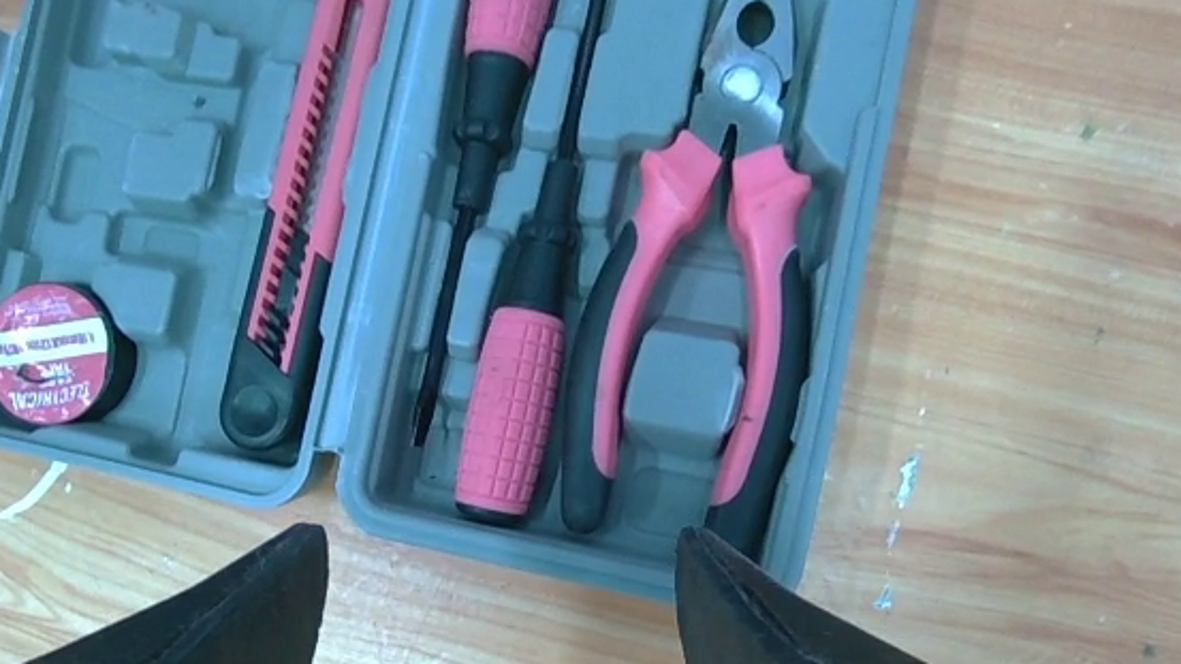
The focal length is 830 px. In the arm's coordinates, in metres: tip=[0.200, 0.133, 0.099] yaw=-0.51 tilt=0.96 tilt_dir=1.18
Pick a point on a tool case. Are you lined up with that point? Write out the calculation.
Tool case: at (120, 120)
Where the gripper would land if lowered vertically: (550, 539)
Offset right in the picture ≈ -0.136 m
Offset up in the picture ≈ 0.127 m
Picture right, in the arm's axes = (cos(yaw), sin(yaw)) = (cos(-0.51), sin(-0.51)) = (0.873, -0.488)
Picture up, in the arm's axes = (-sin(yaw), cos(yaw)) = (0.488, 0.873)
Move = offset right · picture right + offset up · picture up = -0.136 · (0.873, -0.488) + 0.127 · (0.488, 0.873) = (-0.057, 0.177) m
Target = tip + move = (0.200, 0.133) + (-0.057, 0.177) = (0.143, 0.310) m
Distance to move = √((-0.057)² + 0.177²) = 0.186 m
Lined up (within 0.02 m)? 0.186 ≥ 0.02, so no
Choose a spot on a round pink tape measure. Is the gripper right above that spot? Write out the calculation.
Round pink tape measure: at (58, 361)
Where the gripper would land if lowered vertically: (550, 539)
Offset right in the picture ≈ -0.147 m
Offset up in the picture ≈ 0.050 m
Picture right, in the arm's axes = (cos(yaw), sin(yaw)) = (cos(-0.51), sin(-0.51)) = (0.873, -0.488)
Picture up, in the arm's axes = (-sin(yaw), cos(yaw)) = (0.488, 0.873)
Move = offset right · picture right + offset up · picture up = -0.147 · (0.873, -0.488) + 0.050 · (0.488, 0.873) = (-0.104, 0.115) m
Target = tip + move = (0.200, 0.133) + (-0.104, 0.115) = (0.096, 0.248) m
Distance to move = √((-0.104)² + 0.115²) = 0.155 m
Lined up (within 0.02 m)? 0.155 ≥ 0.02, so no
